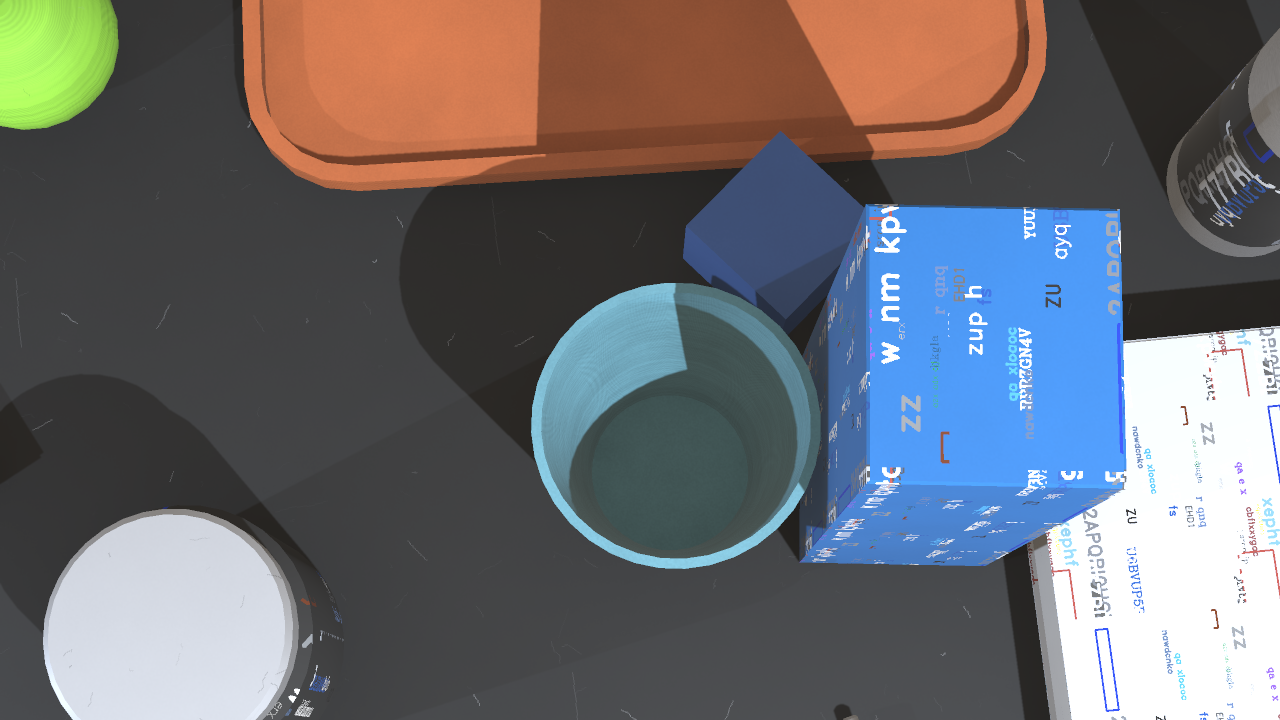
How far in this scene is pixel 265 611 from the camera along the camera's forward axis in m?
0.619

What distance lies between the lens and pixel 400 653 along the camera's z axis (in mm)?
711

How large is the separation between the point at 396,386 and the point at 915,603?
0.647 ft

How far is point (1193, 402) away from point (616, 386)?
0.637 feet

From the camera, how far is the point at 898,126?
74.4 cm

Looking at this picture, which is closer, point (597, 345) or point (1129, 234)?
point (597, 345)

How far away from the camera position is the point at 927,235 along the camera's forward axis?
1.709ft

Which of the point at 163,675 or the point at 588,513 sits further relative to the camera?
the point at 588,513

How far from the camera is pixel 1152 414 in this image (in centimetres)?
69.2

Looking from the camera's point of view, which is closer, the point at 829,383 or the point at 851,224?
the point at 829,383

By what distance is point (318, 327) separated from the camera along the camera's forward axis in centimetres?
73.3

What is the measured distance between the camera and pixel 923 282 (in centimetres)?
51.9

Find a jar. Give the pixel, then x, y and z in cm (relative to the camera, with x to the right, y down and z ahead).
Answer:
(192, 623), at (-13.4, 7.9, 61.8)

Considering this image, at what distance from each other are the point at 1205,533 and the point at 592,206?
0.790 ft

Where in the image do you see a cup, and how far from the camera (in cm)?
(675,425), 72.3 cm

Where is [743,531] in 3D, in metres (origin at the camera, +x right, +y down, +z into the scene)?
(0.032, 0.054, 0.646)

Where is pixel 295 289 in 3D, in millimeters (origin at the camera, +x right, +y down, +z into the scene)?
(-123, -25, 736)

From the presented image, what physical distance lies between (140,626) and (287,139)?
0.204 m

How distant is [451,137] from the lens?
74.3 cm
